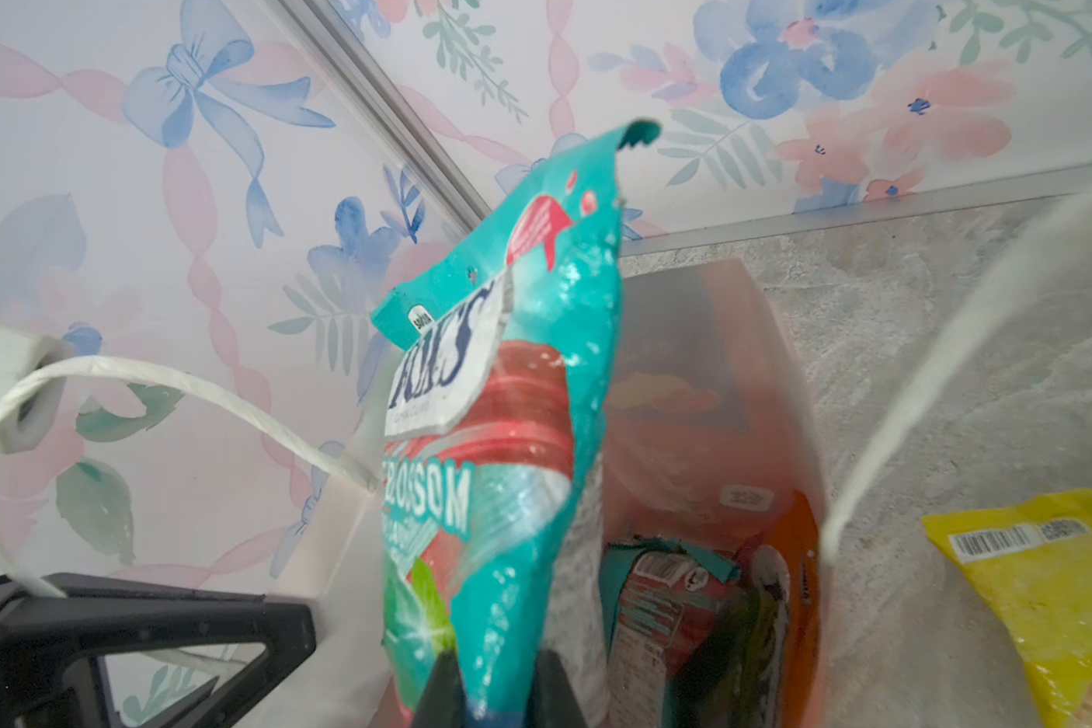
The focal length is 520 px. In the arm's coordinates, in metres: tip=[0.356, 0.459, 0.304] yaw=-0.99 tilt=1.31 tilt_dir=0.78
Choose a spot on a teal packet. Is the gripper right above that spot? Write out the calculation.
Teal packet: at (501, 325)
Spot straight below the gripper: (494, 680)
Gap right in the image ~ 0.026 m
Gap up in the image ~ 0.040 m
Image right, in the arm's axes = (cos(yaw), sin(yaw)) = (cos(-0.99), sin(-0.99)) = (0.549, -0.836)
Image up, in the arm's axes = (-sin(yaw), cos(yaw)) = (0.836, 0.549)
Move = gap right * image right + gap up * image up = 0.026 * (0.549, -0.836) + 0.040 * (0.836, 0.549) = (0.048, 0.000) m
Target = tip + move = (0.356, 0.459) + (0.048, 0.000) = (0.404, 0.459) m
Length of the move = sqrt(0.048**2 + 0.000**2) = 0.048 m
Lined up (within 0.02 m)? 0.048 >= 0.02, so no
